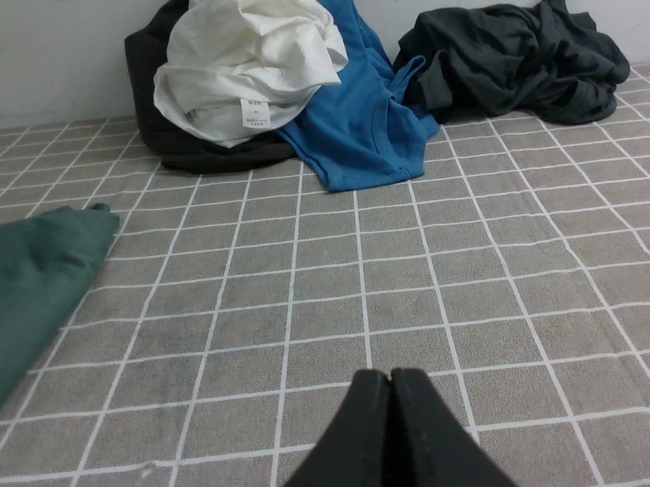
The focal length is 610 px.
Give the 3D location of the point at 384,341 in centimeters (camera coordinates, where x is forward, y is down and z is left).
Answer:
(36.0, 5.8, -3.5)

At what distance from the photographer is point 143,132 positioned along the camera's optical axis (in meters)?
0.660

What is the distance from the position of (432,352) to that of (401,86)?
341mm

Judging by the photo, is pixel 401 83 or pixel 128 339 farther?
pixel 401 83

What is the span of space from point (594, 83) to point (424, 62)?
16.5 centimetres

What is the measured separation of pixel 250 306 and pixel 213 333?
0.102 feet

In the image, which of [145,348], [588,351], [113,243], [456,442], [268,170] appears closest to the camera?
[456,442]

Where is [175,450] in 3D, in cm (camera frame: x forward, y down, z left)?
(31.2, 10.3, 7.4)

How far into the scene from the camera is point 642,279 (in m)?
0.375

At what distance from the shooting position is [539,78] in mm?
601

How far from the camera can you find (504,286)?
0.388 m

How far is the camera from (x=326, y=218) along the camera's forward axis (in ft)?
1.612

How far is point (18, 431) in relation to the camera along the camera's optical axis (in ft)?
1.108

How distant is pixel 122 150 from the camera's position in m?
0.674

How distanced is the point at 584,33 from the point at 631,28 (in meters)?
0.114

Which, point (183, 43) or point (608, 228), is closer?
point (608, 228)

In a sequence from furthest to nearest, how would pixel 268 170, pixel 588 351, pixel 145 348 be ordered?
pixel 268 170 → pixel 145 348 → pixel 588 351

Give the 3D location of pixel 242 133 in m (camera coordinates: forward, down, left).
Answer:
(0.583, -0.103, 0.077)

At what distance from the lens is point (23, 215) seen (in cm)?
56.6

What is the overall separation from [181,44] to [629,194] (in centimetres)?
43.1

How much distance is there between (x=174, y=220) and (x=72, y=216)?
79mm

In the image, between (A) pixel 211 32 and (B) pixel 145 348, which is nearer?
(B) pixel 145 348

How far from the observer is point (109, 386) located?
0.359 meters
